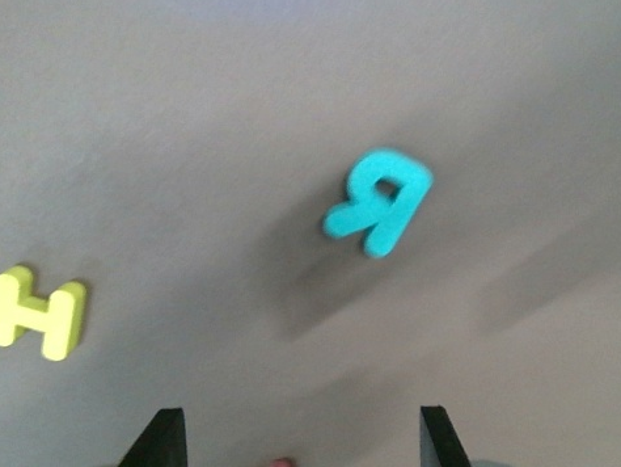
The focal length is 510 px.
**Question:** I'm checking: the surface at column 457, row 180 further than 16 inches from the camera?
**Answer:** No

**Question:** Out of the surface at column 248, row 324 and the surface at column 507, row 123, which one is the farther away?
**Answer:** The surface at column 248, row 324

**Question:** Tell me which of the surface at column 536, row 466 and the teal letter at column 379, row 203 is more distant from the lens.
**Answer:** The surface at column 536, row 466

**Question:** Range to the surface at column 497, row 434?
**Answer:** 8.4 inches

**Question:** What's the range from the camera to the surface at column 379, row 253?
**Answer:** 7.0 inches

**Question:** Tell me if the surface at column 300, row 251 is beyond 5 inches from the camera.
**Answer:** Yes

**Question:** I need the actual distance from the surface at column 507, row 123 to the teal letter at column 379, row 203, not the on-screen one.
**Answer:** 2.0 inches

